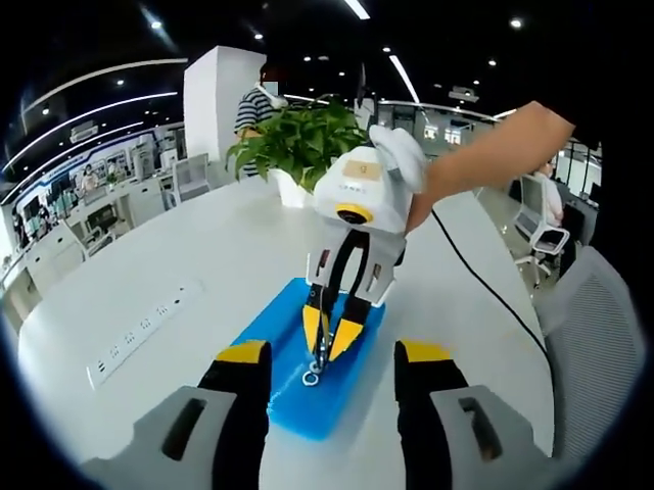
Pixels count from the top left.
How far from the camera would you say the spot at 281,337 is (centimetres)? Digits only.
24.7

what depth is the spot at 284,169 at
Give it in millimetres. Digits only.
481

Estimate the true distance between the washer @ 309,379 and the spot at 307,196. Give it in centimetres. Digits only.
52.5

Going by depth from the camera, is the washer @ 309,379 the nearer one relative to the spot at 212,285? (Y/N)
Y

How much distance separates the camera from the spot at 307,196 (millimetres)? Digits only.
633

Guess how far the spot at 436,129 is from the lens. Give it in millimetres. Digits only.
4784

